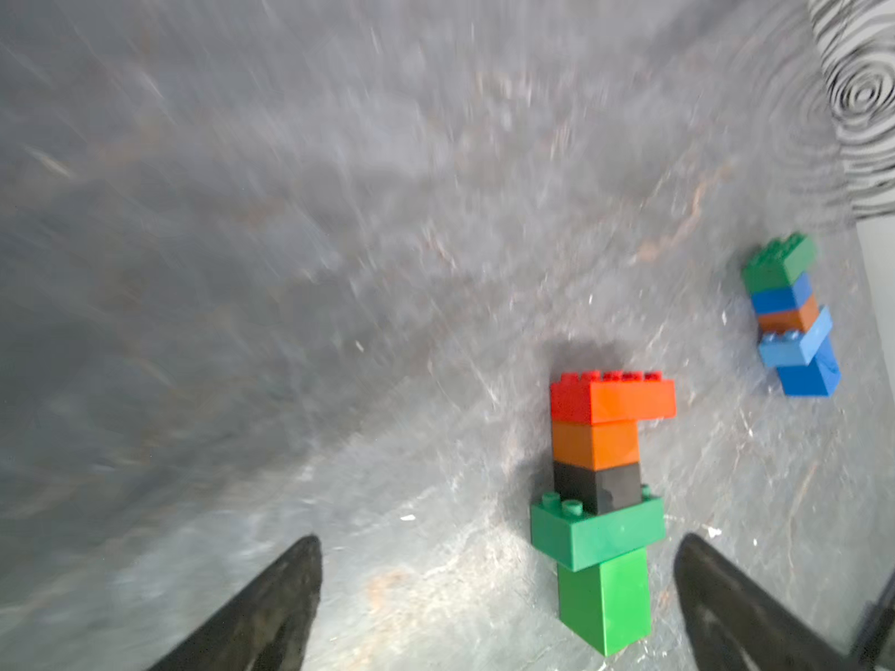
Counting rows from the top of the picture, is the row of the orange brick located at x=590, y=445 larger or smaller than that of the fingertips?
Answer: The row number is smaller for the orange brick located at x=590, y=445.
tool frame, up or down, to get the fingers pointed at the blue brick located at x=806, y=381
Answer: For pointing at the blue brick located at x=806, y=381, the required vertical shift in the end effector's frame is down.
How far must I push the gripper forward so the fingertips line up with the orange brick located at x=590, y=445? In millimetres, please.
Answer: Approximately 76 millimetres.
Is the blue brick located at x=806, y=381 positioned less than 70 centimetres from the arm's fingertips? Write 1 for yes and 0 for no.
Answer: 1
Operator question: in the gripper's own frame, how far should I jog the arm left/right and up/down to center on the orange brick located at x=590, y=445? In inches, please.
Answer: Go 1.8 inches right and 1.4 inches down.
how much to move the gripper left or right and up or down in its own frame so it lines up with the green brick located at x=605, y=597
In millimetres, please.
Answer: The gripper should go 50 millimetres right and 87 millimetres down.
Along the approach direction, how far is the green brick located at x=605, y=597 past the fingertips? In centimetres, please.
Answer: 4.1 centimetres.
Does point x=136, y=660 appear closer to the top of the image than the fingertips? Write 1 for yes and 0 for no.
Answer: 0.
